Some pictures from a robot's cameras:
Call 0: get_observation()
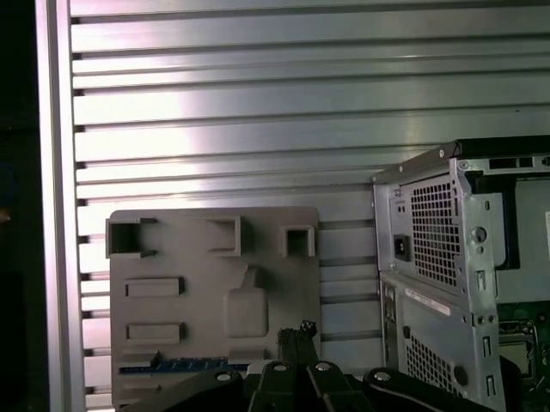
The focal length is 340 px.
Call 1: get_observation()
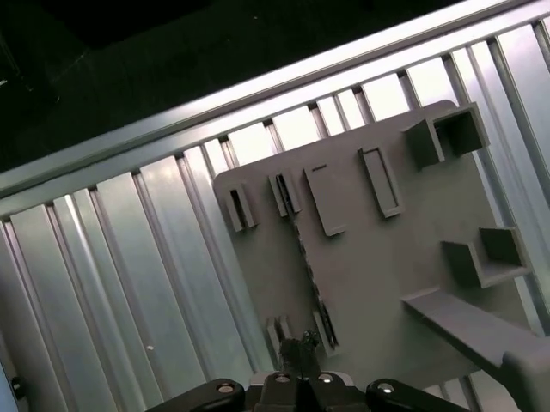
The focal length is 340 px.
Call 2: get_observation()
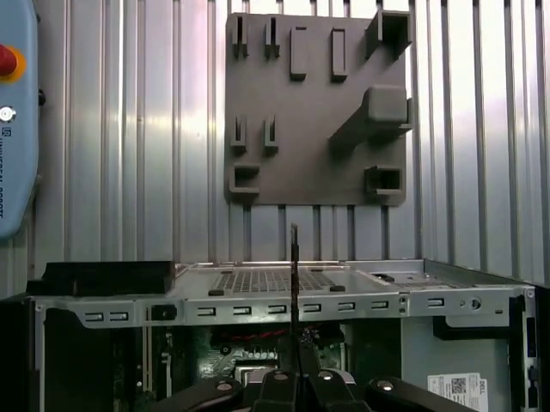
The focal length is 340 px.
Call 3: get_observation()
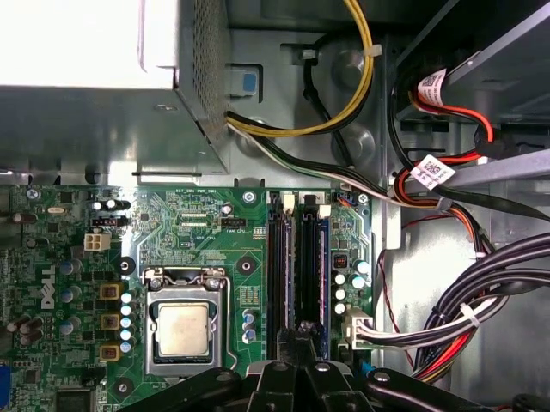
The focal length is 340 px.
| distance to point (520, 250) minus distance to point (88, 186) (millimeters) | -51 |
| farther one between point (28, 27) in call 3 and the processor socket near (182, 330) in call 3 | processor socket near (182, 330) in call 3 |
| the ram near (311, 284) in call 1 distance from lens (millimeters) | 272 |
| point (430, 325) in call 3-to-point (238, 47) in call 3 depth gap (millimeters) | 51 |
